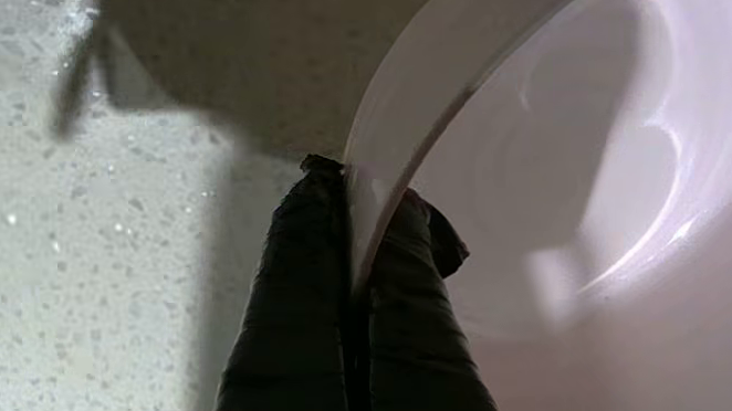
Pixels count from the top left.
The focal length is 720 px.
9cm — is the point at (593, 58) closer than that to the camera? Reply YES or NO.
NO
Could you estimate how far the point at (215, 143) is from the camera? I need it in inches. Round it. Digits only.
9
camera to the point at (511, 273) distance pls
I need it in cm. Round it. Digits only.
19
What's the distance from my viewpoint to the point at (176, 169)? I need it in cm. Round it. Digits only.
22
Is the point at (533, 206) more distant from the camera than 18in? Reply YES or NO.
NO
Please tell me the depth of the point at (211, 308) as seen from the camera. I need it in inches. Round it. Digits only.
10
